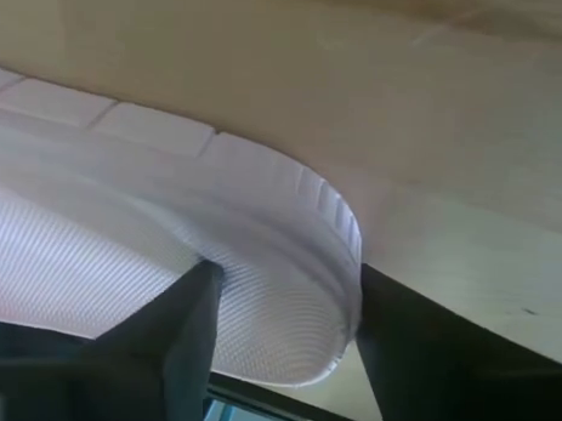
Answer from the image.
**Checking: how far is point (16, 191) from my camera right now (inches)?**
approximately 4.1 in

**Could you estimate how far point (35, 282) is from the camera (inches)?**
approximately 4.8 in

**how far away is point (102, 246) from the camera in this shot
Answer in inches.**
approximately 4.3 in

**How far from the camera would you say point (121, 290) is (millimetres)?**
approximately 115 mm

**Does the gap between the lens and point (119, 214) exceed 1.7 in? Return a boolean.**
true

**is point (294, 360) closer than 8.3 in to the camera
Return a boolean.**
true

